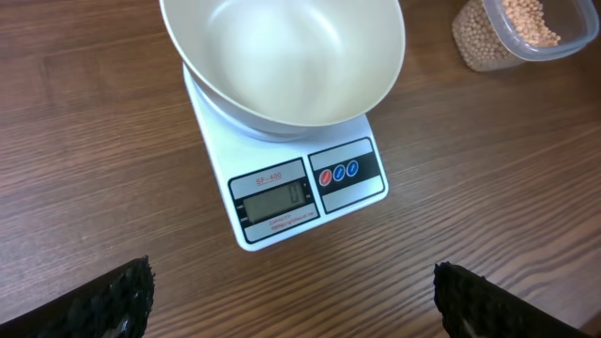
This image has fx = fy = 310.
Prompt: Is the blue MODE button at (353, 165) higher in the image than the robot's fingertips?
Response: Yes.

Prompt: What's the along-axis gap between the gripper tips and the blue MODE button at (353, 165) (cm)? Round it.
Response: 19 centimeters.

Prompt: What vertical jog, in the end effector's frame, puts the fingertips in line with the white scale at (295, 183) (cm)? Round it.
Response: 5 centimeters down.

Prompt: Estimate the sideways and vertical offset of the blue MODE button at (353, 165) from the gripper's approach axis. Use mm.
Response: 49 millimeters right; 49 millimeters down.

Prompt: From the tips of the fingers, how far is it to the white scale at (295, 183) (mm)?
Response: 169 millimeters.

